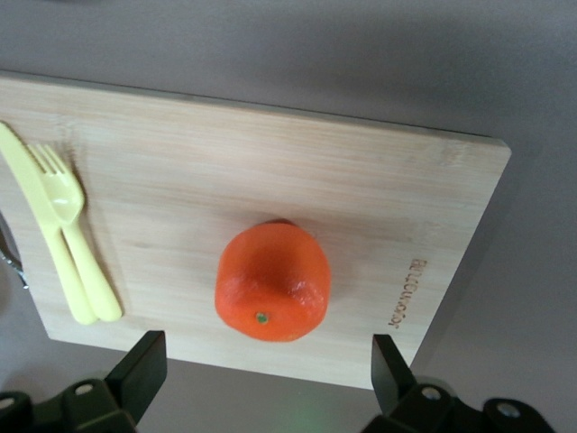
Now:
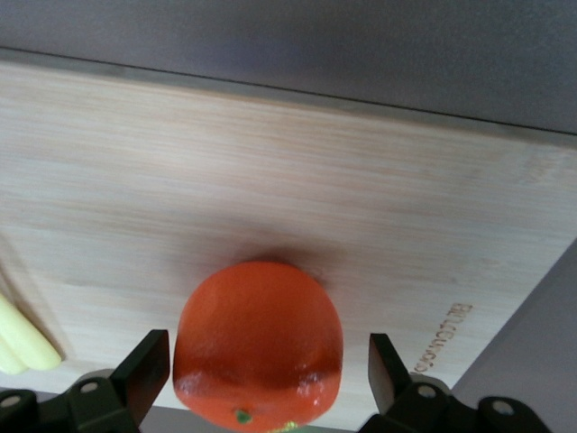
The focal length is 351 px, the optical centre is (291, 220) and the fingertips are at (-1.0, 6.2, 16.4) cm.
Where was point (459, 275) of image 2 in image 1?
[413, 235]
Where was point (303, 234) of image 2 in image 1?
[303, 203]
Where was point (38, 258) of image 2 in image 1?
[120, 225]
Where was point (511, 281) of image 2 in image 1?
[450, 240]
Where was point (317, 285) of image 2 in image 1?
[312, 239]
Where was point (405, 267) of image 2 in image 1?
[374, 229]
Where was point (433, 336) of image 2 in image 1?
[401, 289]
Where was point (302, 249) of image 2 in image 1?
[303, 215]
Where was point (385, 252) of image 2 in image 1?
[359, 217]
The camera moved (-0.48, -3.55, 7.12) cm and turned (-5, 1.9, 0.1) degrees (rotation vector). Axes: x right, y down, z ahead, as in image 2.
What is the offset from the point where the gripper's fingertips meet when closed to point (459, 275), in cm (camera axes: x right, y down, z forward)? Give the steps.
Match in image 1: (413, 235)
Lens distortion: small
Without the rotation = (413, 235) rotated by (5, -1.9, -0.1) degrees = (400, 204)
Parallax in y = 204 − 275 = -71 px
Pixels from centre = 204 − 220 = -16 px
Depth = (focal length × move down − pixels from centre × move ahead) / parallax = (351 × (-3.55) − (-16) × 7.12) / (-71) = (-1246.05 − (-113.92)) / (-71) = -1132.13 / (-71) = 15.9 cm
Right of the camera = (x − centre x) × depth / focal length = (459 − 291) × 15.9 / 351 = 7.6 cm
Down from the camera = (y − centre y) × depth / focal length = (275 − 220) × 15.9 / 351 = 2.5 cm
Offset = (right, down, depth) − fingertips = (7.6, 2.5, 15.9) − (-1.0, 6.2, 16.4) = (8.6, -3.7, -0.5) cm
Is that point where the fingertips would close? no
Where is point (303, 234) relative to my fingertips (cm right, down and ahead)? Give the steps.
Match in image 1: (303, 203)
Lens distortion: small
Without the rotation = (303, 203) rotated by (5, -1.9, -0.1) degrees = (291, 172)
Parallax in y = 172 − 234 = -62 px
Pixels from centre = 172 − 220 = -48 px
Depth = (focal length × move down − pixels from centre × move ahead) / parallax = (351 × (-3.55) − (-48) × 7.12) / (-62) = (-1246.05 − (-341.76)) / (-62) = -904.29 / (-62) = 14.6 cm
Right of the camera = (x − centre x) × depth / focal length = (303 − 291) × 14.6 / 351 = 0.5 cm
Down from the camera = (y − centre y) × depth / focal length = (234 − 220) × 14.6 / 351 = 0.6 cm
Offset = (right, down, depth) − fingertips = (0.5, 0.6, 14.6) − (-1.0, 6.2, 16.4) = (1.5, -5.6, -1.8) cm
Is that point where the fingertips would close? no
